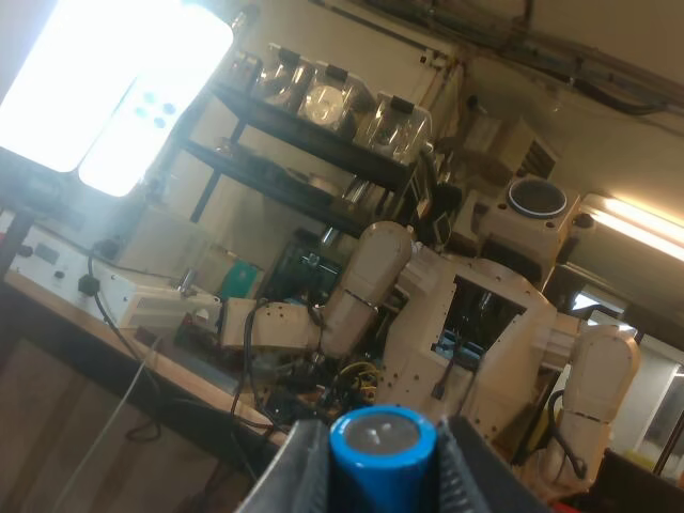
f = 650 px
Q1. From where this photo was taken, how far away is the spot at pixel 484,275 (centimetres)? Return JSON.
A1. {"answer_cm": 111.0}

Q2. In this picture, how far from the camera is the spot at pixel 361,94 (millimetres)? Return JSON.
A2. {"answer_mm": 3064}

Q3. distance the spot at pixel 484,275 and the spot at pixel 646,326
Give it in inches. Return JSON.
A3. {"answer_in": 167.3}

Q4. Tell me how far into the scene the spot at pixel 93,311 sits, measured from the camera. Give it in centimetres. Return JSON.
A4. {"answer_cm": 118.1}

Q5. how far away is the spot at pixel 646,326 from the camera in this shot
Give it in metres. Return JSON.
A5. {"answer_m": 4.868}

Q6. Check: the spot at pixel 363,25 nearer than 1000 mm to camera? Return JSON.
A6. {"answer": false}

